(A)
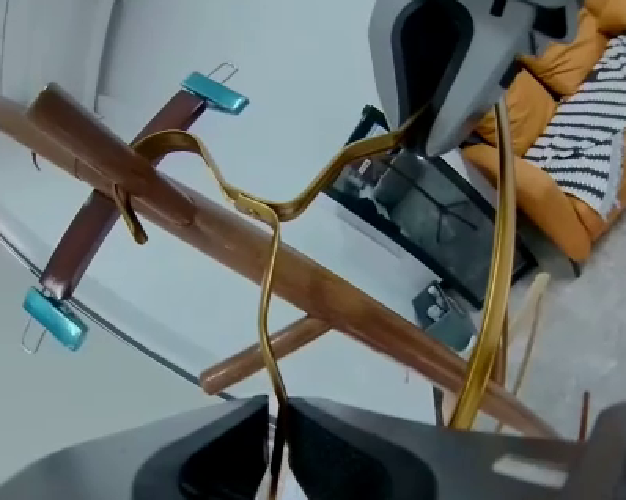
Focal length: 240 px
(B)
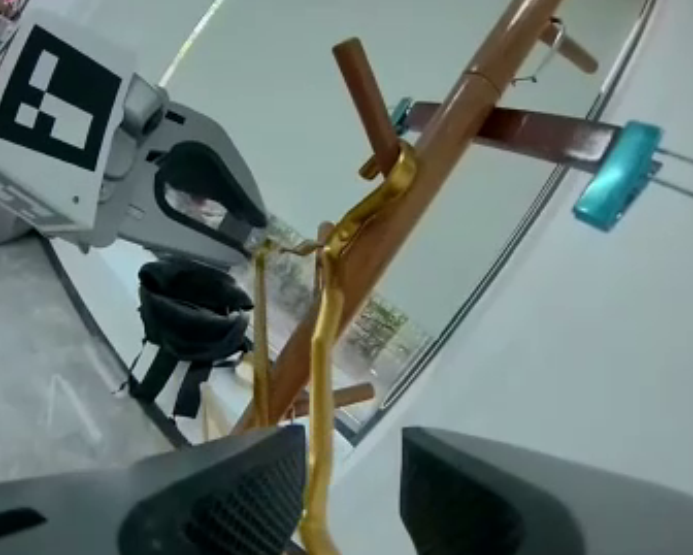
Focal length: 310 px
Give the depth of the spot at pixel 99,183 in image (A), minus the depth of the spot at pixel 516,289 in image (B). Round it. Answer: -57 centimetres
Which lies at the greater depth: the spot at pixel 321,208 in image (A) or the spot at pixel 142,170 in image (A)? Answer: the spot at pixel 321,208 in image (A)
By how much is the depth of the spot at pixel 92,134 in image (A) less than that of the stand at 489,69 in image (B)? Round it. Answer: 10 centimetres
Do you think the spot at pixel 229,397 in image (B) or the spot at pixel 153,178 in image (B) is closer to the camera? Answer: the spot at pixel 153,178 in image (B)
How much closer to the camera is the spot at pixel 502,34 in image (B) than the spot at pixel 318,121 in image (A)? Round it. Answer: 101 centimetres
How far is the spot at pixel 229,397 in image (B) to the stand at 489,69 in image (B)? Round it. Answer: 112 centimetres
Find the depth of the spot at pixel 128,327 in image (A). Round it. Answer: 65 centimetres
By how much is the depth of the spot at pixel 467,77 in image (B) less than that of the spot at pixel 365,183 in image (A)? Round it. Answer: 78 centimetres
